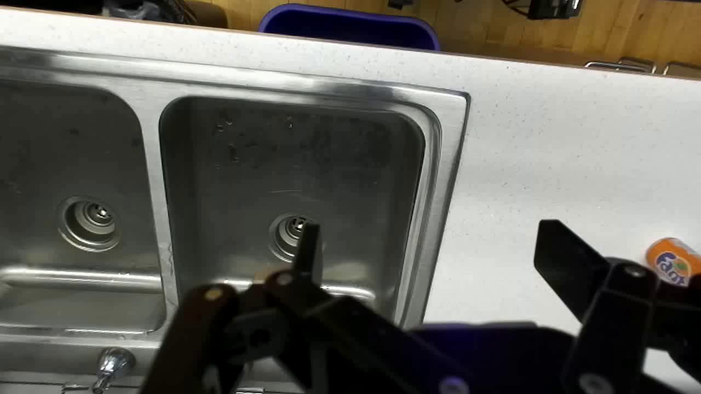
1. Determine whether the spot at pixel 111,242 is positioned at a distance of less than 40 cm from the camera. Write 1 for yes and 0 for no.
0
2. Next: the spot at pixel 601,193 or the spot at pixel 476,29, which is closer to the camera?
the spot at pixel 601,193
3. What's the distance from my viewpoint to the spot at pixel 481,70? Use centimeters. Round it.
50 cm
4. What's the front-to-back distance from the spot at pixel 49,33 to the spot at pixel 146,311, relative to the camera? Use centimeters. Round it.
25 cm
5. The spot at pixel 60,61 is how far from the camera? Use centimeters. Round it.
48 cm
